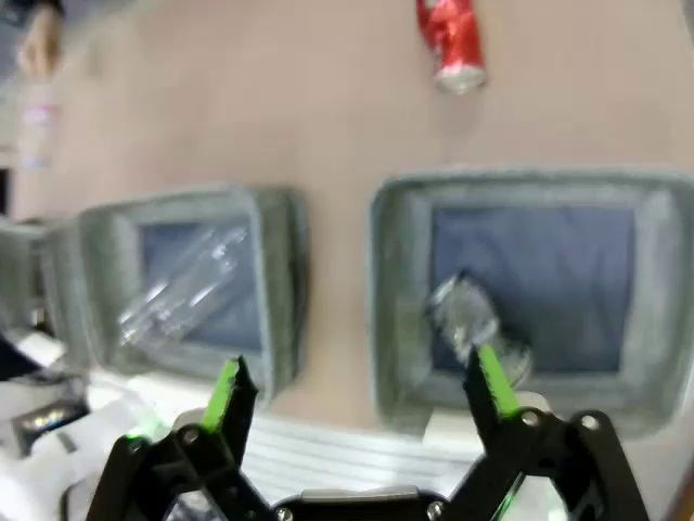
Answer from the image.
the point at (613, 392) camera depth:
32.2 cm
the point at (210, 202) z-depth:
42.5 cm
nearer of the point at (180, 343) and the point at (499, 289):
The point at (499, 289)
the point at (489, 211) distance to camera:
35.5 cm
the point at (114, 294) observed depth:
48.0 cm
the point at (595, 202) distance from lens:
31.2 cm
